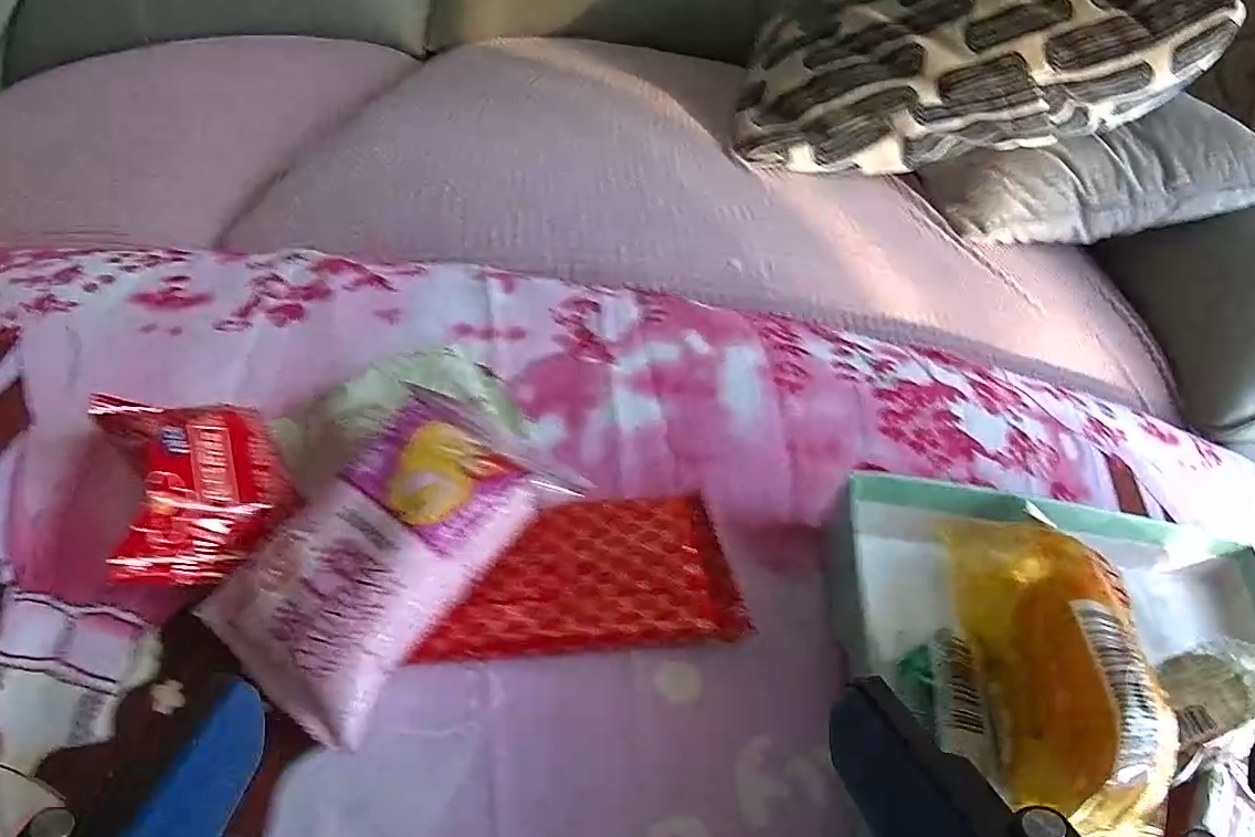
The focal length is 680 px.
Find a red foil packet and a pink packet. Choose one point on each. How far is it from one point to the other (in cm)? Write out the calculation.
Red foil packet: pixel (215, 483), depth ≈ 18.6 cm
Pink packet: pixel (400, 533), depth ≈ 17.6 cm
Offset across the image ≈ 6.1 cm
Depth offset = 18.6 - 17.6 = 1.0 cm
Total distance = √(offset across the image² + depth offset²) = √(6.1² + 1.0²) = 6.2 cm
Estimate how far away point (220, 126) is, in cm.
49.2
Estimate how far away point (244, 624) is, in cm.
17.3
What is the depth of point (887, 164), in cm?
40.3
